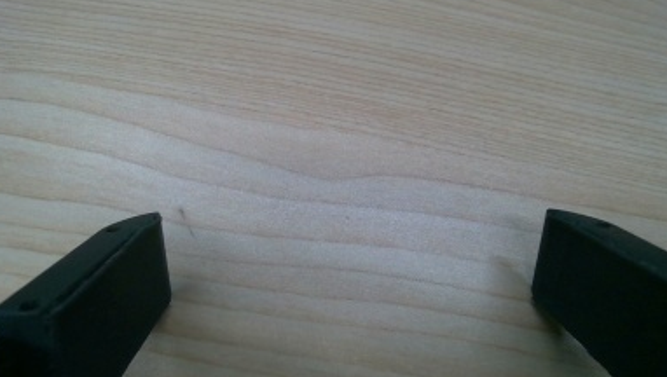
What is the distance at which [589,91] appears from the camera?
13.3 cm

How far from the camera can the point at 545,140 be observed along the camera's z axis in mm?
123

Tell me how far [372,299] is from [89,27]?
141 millimetres

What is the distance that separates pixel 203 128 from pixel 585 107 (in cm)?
12.6

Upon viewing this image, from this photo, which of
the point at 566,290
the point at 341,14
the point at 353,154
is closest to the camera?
the point at 566,290

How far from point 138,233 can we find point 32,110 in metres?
0.087

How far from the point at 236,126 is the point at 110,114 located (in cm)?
4.2

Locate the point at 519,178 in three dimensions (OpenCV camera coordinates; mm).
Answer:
(56, -3, 116)

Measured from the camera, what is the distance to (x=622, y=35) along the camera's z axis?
0.481ft

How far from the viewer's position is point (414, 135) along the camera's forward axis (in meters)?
0.122

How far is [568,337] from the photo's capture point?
0.317 ft

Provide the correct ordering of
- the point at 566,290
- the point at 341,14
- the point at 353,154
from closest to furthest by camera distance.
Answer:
the point at 566,290 → the point at 353,154 → the point at 341,14

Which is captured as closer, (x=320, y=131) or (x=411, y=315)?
(x=411, y=315)

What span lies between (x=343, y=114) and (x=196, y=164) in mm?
49

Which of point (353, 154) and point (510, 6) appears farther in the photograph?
point (510, 6)

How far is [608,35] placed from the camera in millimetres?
146

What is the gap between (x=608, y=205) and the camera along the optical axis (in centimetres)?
11.4

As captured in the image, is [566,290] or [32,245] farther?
[32,245]

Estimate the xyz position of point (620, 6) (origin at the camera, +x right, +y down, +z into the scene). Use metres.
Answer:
(0.113, -0.072, 0.154)

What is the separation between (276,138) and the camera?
119 mm

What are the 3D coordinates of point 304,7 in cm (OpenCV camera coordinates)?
(-1.1, -7.0, 14.8)

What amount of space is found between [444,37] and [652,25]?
8.0 cm

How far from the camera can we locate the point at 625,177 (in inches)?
4.65
